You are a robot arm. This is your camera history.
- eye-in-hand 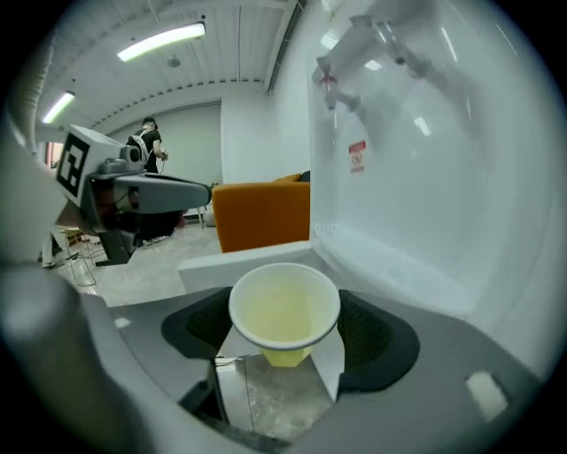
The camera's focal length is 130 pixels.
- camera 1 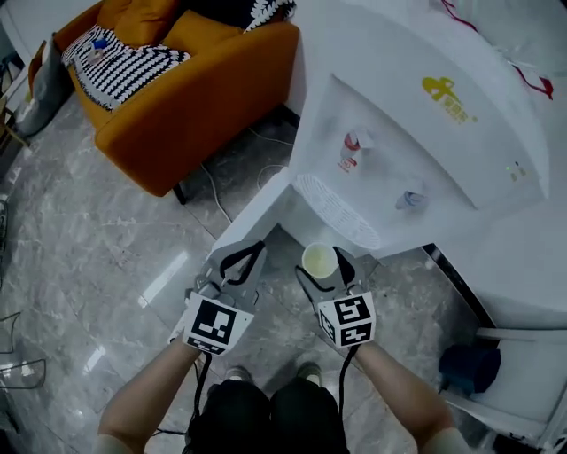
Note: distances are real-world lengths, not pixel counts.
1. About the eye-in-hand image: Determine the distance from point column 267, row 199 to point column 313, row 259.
Roughly 0.345 m
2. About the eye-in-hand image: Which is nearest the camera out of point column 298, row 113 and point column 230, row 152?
Point column 298, row 113
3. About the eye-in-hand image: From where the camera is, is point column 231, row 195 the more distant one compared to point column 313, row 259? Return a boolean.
True
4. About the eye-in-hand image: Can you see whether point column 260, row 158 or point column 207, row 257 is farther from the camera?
Point column 260, row 158
